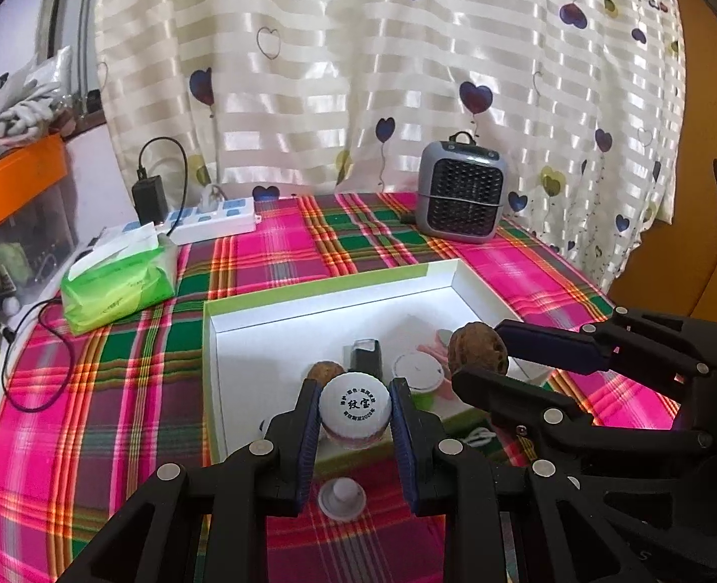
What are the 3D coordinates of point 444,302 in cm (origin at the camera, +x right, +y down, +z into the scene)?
(8.4, 1.0, 29.7)

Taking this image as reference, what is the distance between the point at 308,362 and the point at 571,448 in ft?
0.628

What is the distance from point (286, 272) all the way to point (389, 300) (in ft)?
0.383

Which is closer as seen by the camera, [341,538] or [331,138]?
[341,538]

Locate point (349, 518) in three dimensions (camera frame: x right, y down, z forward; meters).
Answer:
(-0.004, 0.120, 0.132)

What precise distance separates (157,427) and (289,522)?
11.6 cm

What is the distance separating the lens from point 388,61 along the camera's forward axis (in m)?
0.373

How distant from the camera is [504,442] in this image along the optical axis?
0.181m

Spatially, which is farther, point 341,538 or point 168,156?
point 168,156

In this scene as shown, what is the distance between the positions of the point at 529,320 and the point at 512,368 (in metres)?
0.082

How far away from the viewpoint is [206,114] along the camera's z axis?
0.372m

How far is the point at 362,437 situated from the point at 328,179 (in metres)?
0.477

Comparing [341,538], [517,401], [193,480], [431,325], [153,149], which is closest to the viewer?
[193,480]

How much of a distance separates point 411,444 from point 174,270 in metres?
0.301

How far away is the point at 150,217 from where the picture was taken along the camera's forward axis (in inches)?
13.96

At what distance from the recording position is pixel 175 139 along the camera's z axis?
1.194 ft

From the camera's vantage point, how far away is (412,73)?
0.402 meters

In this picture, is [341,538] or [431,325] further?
[431,325]

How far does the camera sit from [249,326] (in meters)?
0.254

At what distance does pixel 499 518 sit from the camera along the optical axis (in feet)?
0.157

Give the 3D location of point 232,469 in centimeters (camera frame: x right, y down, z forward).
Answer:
(-3.2, 4.5, 6.4)

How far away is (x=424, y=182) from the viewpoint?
37.4 cm

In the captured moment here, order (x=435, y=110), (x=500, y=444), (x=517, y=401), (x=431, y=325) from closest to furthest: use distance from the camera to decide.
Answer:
(x=517, y=401) < (x=500, y=444) < (x=431, y=325) < (x=435, y=110)
